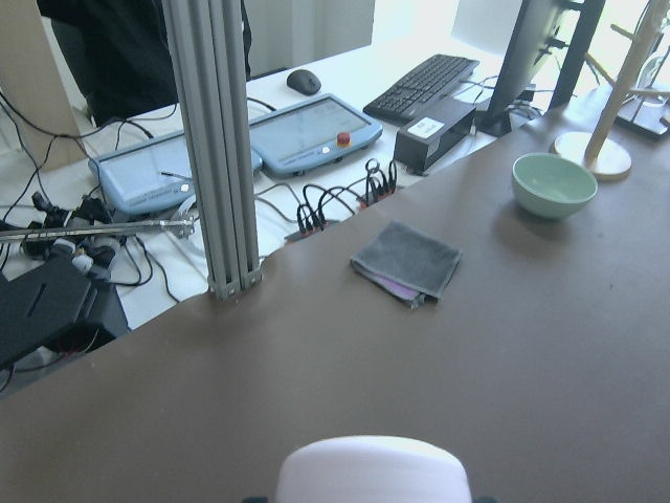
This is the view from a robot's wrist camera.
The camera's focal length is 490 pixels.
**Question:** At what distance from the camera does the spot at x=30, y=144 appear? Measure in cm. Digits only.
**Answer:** 97.4

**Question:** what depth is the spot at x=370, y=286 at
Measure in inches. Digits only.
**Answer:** 26.6

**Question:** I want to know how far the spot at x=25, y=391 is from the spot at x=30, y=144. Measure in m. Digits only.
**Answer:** 0.636

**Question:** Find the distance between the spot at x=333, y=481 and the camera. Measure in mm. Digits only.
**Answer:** 129

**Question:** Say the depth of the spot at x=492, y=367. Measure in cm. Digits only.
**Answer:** 58.7

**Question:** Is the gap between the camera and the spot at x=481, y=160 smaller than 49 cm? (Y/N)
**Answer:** N

